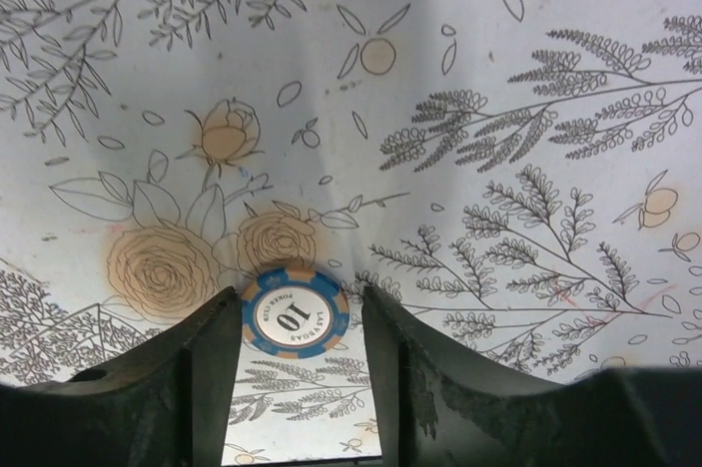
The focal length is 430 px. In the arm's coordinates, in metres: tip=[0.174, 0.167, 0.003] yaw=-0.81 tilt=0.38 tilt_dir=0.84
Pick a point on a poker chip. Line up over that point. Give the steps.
Poker chip: at (296, 316)
Where the gripper would land: (302, 297)
Error right in the picture: about -0.002 m
Error up in the picture: about -0.008 m
Picture right, in the arm's axes = (cos(yaw), sin(yaw)) = (cos(-0.81), sin(-0.81)) = (0.689, -0.724)
Picture up, in the arm's axes = (-sin(yaw), cos(yaw)) = (0.724, 0.689)
Move = error right * picture right + error up * picture up = -0.002 * (0.689, -0.724) + (-0.008) * (0.724, 0.689) = (-0.007, -0.004) m
Target = tip + move = (0.174, 0.167) + (-0.007, -0.004) = (0.167, 0.163) m
Length of the move = sqrt((-0.007)^2 + (-0.004)^2) = 0.008 m
Lined up already (within 0.02 m)? 0.008 < 0.02, so yes
